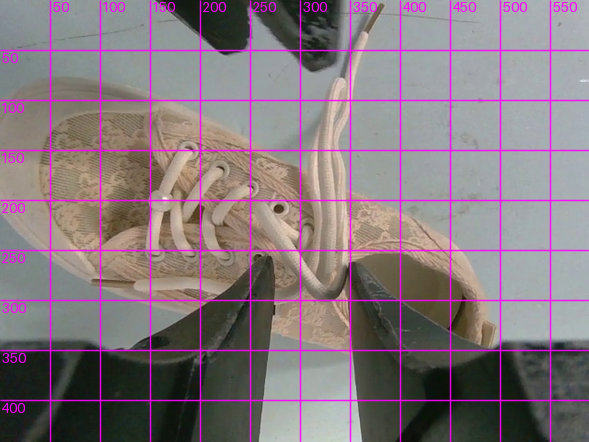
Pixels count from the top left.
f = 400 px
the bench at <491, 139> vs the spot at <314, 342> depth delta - 6.8 centimetres.
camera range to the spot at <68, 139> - 17.2 centimetres.
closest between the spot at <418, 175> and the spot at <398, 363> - The spot at <398, 363>.
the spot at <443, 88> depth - 24.0 centimetres.
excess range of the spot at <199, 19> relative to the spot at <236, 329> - 5.1 centimetres.
